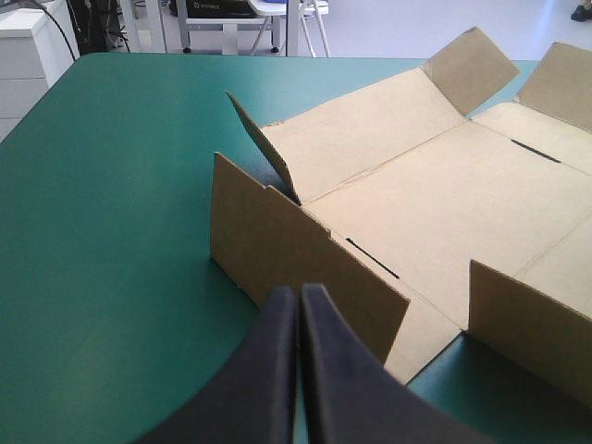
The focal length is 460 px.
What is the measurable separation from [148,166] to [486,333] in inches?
14.18

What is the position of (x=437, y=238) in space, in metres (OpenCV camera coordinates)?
(0.133, 0.036, 0.418)

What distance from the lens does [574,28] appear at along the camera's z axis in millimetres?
2977

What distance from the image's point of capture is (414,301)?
35.8 cm

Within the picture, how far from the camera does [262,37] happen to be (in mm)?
2911

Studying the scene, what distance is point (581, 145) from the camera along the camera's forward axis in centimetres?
54.5

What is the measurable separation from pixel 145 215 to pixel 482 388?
0.311 meters

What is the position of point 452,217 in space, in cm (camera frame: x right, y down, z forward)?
(15.4, 1.8, 44.1)

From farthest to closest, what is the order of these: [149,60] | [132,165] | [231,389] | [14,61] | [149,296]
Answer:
1. [14,61]
2. [149,60]
3. [132,165]
4. [149,296]
5. [231,389]

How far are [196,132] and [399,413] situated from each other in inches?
20.45

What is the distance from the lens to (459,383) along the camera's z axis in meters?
0.306

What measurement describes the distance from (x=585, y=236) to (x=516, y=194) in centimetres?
7.3

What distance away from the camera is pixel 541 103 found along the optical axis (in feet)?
1.941

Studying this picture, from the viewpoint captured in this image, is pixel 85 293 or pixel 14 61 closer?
pixel 85 293

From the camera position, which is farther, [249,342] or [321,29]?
[321,29]

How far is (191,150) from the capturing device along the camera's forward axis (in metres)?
0.523

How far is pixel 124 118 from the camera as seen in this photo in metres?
0.573

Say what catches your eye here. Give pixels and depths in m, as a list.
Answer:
- upright wall (288, 254): 0.294 m
